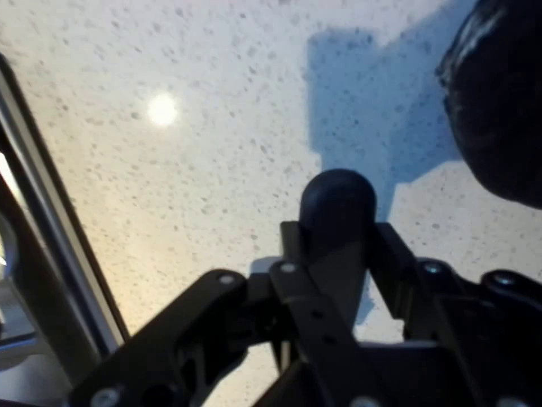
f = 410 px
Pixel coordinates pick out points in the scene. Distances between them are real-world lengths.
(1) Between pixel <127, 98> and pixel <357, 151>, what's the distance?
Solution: 4.5 in.
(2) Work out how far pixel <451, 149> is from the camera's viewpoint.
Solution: 8.1 in.
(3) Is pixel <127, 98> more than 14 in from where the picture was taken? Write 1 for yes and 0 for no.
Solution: 0
